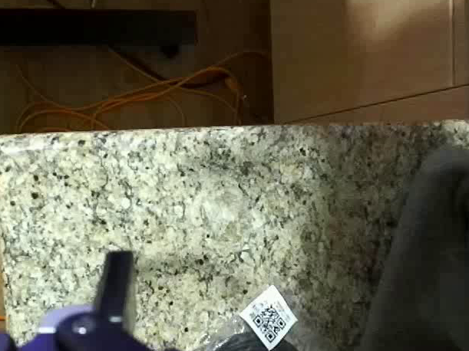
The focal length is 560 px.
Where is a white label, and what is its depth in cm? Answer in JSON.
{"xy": [269, 316], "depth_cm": 58.9}
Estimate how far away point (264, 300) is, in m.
0.590
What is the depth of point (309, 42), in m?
1.158
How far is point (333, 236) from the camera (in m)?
0.626
